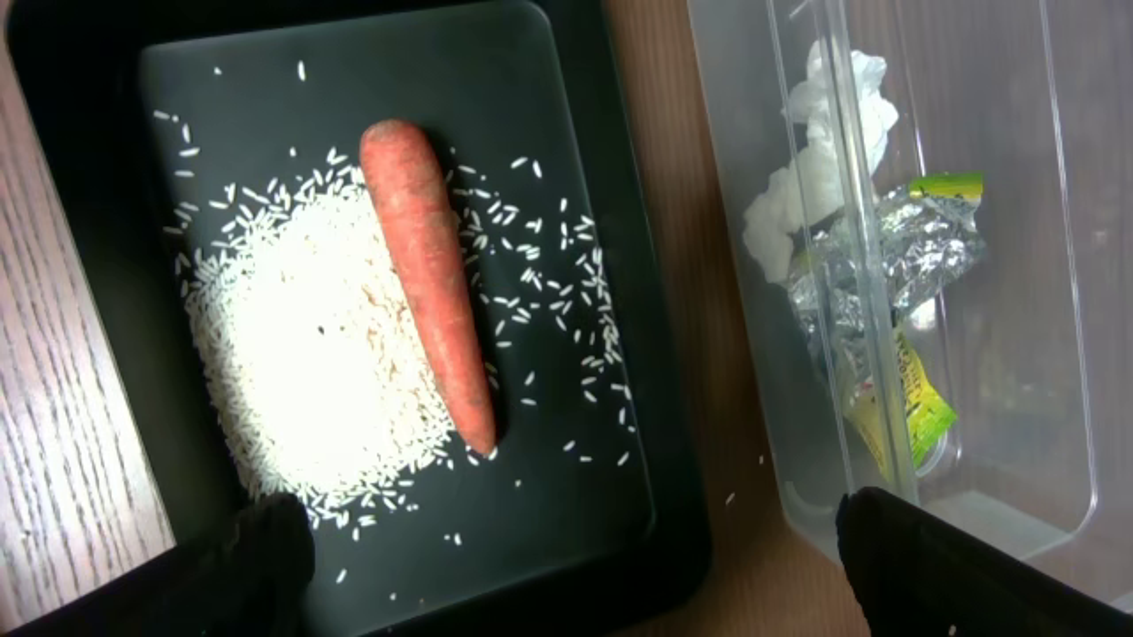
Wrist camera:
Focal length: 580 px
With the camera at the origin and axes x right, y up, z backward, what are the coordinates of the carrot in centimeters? (-6.5, 6.0, -21.6)
